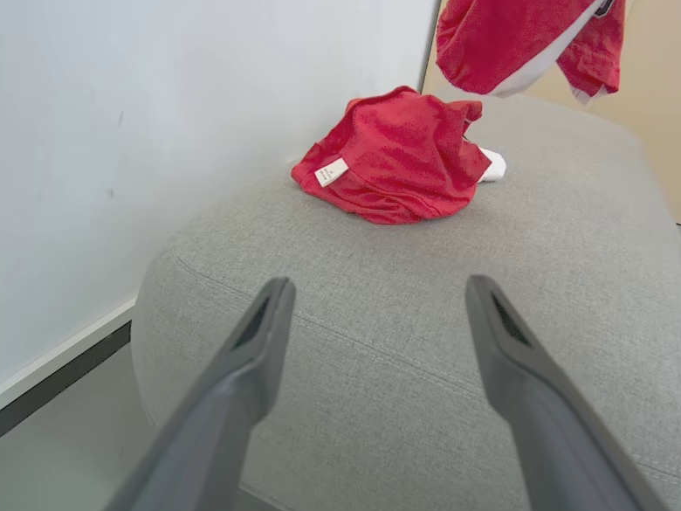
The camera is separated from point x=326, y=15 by 35 in.
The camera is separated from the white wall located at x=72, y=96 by 20 in.
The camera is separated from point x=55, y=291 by 23 in.
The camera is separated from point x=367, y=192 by 16 in.
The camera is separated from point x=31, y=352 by 23 in.
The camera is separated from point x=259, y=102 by 32 in.
